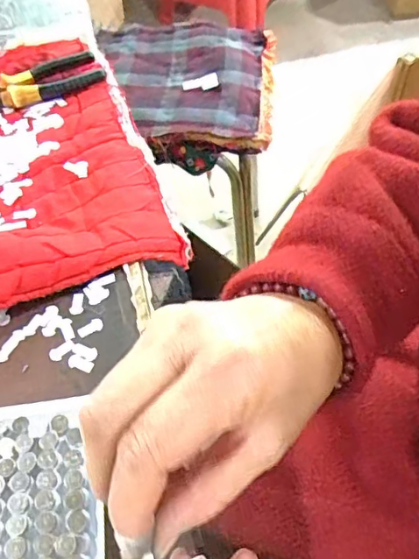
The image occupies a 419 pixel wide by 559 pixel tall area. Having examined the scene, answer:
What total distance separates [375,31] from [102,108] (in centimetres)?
165.5

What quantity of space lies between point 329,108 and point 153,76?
1.079m

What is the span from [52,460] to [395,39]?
6.331ft

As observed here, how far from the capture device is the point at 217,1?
1.882 m

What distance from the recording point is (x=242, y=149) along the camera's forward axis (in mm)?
844

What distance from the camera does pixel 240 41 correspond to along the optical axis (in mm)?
939

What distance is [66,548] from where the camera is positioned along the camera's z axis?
0.898 feet

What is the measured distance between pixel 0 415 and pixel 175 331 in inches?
7.46

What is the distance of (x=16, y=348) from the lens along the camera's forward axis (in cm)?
35.7

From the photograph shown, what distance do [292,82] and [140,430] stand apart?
1739mm

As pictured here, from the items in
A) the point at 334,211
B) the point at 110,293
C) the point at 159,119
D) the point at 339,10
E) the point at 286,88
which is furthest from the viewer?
the point at 339,10

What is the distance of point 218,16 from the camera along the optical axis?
6.071 feet

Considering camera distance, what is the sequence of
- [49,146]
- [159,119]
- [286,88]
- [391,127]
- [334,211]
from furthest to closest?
[286,88] > [159,119] > [49,146] > [391,127] > [334,211]

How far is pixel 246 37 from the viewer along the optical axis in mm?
965

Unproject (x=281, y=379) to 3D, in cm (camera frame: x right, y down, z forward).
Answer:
(2.5, 3.6, 18.7)

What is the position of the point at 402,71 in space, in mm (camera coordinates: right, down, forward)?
(306, -330, 872)

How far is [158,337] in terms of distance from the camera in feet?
0.630

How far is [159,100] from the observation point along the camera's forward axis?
87.8 centimetres

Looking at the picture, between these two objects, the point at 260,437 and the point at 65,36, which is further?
the point at 65,36

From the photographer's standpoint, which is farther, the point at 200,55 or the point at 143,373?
the point at 200,55

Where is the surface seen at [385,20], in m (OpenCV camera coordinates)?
(0.597, -0.882, 1.875)

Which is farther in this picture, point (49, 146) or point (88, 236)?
point (49, 146)
